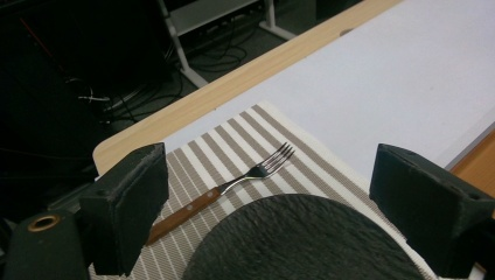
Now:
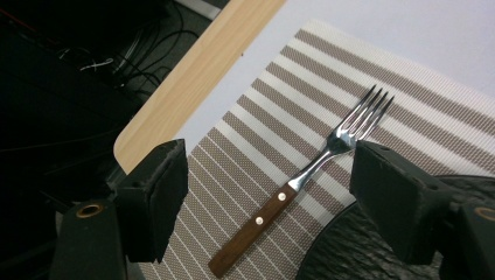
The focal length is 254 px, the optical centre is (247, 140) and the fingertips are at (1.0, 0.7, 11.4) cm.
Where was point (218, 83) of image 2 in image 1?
[193, 122]
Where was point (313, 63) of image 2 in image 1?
[257, 124]
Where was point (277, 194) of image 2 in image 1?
[206, 193]
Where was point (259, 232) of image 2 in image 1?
[186, 218]
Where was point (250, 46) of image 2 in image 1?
[222, 105]
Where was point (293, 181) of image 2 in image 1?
[220, 188]
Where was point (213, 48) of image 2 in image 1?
[197, 101]
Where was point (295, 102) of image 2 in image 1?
[239, 144]
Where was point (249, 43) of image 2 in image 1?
[222, 104]
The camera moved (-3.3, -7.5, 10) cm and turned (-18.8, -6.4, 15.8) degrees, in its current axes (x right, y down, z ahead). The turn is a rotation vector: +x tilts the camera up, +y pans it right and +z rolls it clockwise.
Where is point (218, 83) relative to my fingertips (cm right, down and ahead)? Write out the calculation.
In image 1: (193, 122)
Lens distortion: small
Without the rotation = (193, 122) rotated by (18.8, 6.4, -15.8) degrees = (204, 48)
Parallax in y = 48 - 83 = -35 px
Pixels from centre = 48 - 140 = -92 px
Depth = (focal length · move down - pixels from centre · move ahead) / parallax = (254 · (-7.5) - (-92) · 10) / (-35) = (-1905 - (-920)) / (-35) = -985 / (-35) = 28.1 cm
Right of the camera = (x - centre x) · depth / focal length = (218 - 247) · 28.1 / 254 = -3.2 cm
Down from the camera = (y - centre y) · depth / focal length = (83 - 140) · 28.1 / 254 = -6.3 cm
From the fingertips = (right, down, depth) - fingertips = (-3.2, -6.3, 28.1) - (1.0, 0.7, 11.4) = (-4.2, -7.0, 16.7) cm
Between the fingers? no
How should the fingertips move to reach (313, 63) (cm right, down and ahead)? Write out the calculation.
In image 1: (257, 124)
Lens distortion: small
Without the rotation = (257, 124) rotated by (18.8, 6.4, -15.8) degrees = (270, 29)
Parallax in x = 270 - 313 = -43 px
Pixels from centre = 270 - 247 = 23 px
Depth = (focal length · move right - pixels from centre · move ahead) / parallax = (254 · (-3.3) - 23 · 10) / (-43) = (-838.2 - 230) / (-43) = -1068.2 / (-43) = 24.8 cm
Right of the camera = (x - centre x) · depth / focal length = (313 - 247) · 24.8 / 254 = 6.4 cm
Down from the camera = (y - centre y) · depth / focal length = (63 - 140) · 24.8 / 254 = -7.5 cm
From the fingertips = (right, down, depth) - fingertips = (6.4, -7.5, 24.8) - (1.0, 0.7, 11.4) = (5.4, -8.2, 13.4) cm
Between the fingers? no
